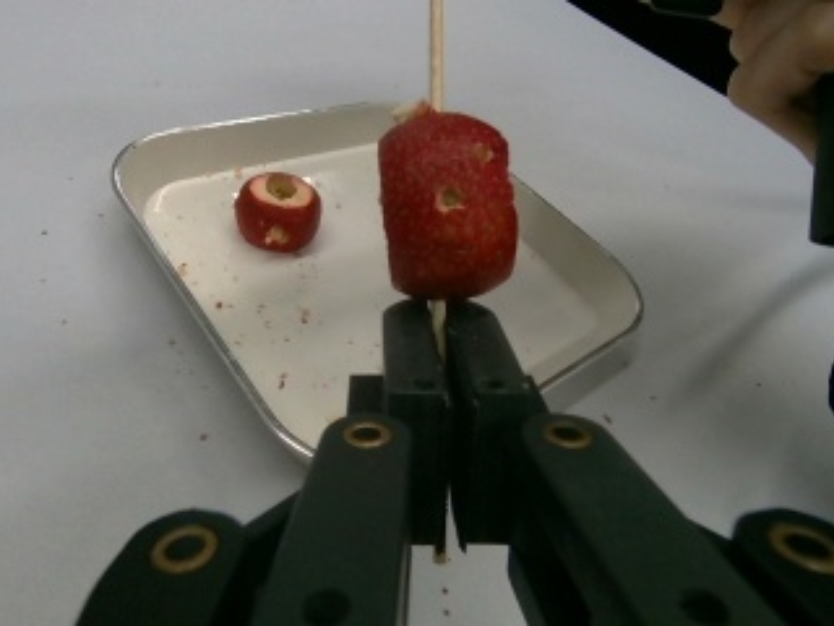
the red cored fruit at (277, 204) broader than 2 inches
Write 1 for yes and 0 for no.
0
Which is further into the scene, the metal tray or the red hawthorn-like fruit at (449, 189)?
metal tray
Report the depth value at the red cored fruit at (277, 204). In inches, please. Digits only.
7.3
